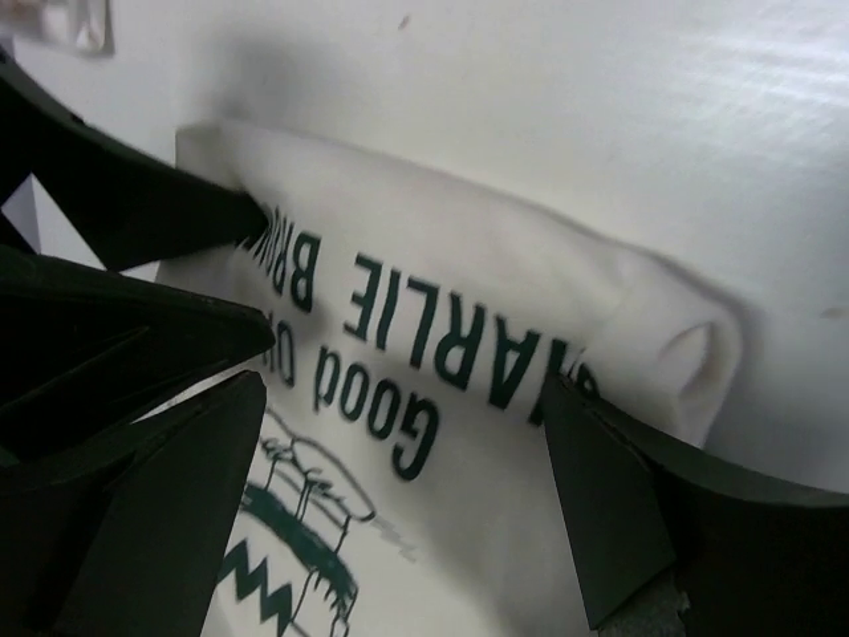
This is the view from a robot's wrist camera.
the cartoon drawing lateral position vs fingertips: Left: 1.7 in
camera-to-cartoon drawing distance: 8.5 in
